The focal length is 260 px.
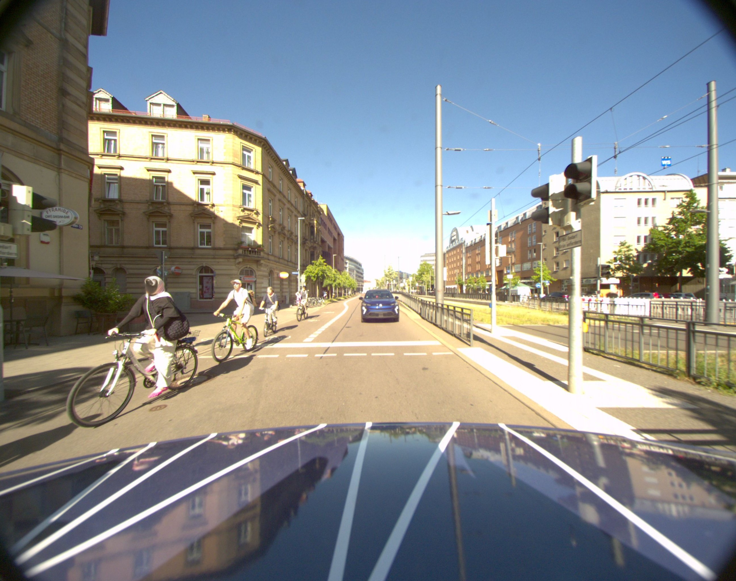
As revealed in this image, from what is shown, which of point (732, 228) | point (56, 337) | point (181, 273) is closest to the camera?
point (56, 337)

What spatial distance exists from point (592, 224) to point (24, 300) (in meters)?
55.3

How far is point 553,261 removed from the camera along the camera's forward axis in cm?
4780

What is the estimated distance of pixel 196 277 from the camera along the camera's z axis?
73.0 ft

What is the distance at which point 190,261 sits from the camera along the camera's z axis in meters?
22.0

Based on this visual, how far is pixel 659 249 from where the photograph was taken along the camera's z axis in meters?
33.7

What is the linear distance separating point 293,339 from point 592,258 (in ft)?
158

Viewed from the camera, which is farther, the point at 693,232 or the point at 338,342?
the point at 693,232

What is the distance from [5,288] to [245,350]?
784 cm

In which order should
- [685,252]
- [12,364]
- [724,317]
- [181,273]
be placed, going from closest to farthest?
[12,364] → [724,317] → [181,273] → [685,252]

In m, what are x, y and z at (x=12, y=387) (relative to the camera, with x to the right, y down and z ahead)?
(-6.27, 1.64, 4.54)

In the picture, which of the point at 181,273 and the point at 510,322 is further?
the point at 181,273

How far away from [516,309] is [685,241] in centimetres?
3103

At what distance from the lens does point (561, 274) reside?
150ft

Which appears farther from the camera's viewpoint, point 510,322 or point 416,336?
point 510,322

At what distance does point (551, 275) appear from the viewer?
158 ft

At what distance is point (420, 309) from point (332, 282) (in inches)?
1177

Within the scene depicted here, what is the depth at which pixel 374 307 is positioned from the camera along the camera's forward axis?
11480mm

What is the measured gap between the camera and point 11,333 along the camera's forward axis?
24.6ft

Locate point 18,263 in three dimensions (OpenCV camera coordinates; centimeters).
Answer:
(-1047, -90, 772)

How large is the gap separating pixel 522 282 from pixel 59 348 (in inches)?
2371

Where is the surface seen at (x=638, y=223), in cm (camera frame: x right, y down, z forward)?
(4064, -1050, 3910)

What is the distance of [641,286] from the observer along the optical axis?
129ft
